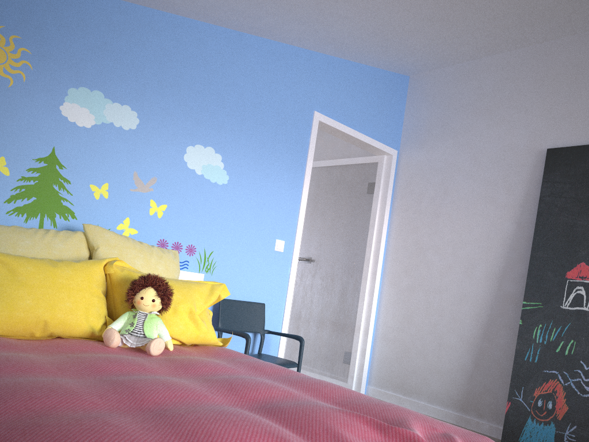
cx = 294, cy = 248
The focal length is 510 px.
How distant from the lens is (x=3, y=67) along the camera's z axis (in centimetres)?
243

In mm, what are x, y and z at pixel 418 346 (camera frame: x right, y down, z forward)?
(984, 775, 4044)

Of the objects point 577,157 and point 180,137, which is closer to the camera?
point 180,137

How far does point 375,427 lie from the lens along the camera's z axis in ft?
4.54

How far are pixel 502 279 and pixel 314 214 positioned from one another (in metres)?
1.92

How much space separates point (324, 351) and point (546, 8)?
3.08 meters

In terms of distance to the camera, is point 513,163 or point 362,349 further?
point 362,349

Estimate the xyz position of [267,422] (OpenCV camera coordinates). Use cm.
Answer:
(-7, 44, 129)

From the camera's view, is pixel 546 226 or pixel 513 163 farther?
pixel 513 163

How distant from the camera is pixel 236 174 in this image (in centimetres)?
335

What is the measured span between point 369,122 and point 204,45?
160cm

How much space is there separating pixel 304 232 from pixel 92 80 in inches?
105

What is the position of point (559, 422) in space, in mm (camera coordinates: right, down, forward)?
(1574, 1028, 3026)

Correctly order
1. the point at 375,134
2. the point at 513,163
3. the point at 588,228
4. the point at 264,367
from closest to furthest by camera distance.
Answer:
1. the point at 264,367
2. the point at 588,228
3. the point at 513,163
4. the point at 375,134

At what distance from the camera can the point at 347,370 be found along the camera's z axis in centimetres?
439

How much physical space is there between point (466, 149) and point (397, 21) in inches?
49.6

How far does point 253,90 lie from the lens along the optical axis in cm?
341

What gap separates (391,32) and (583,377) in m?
2.47

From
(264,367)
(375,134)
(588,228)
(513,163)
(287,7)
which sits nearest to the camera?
(264,367)

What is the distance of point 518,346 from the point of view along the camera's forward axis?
10.9ft

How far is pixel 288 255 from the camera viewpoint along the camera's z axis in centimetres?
369

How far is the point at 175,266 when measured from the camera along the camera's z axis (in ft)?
9.14

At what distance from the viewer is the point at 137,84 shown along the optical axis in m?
2.87
